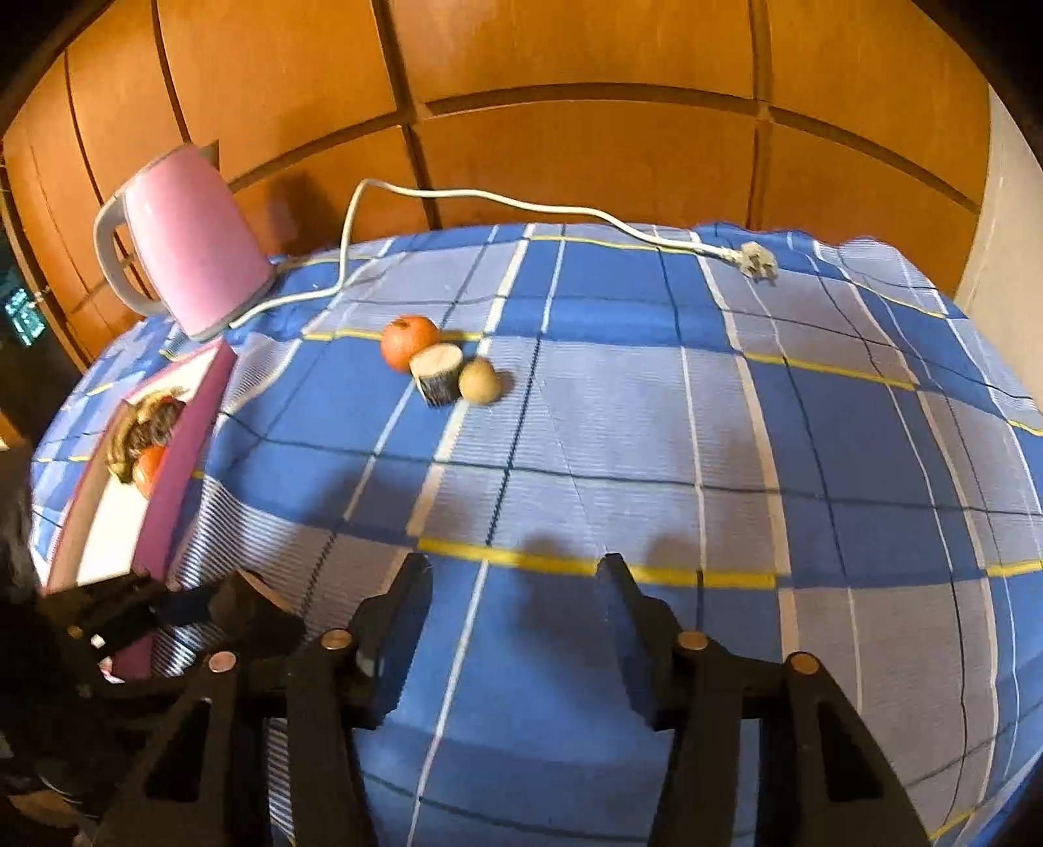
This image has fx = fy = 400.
Query: If the photo were rotated 180 degrees, which side of the small tan round fruit at (480, 384) would the pink kettle be on, right or left?
Result: Right
Query: Does a leftward nudge carry the pink kettle toward the centre or away from the centre of the image?
Result: Away from the centre
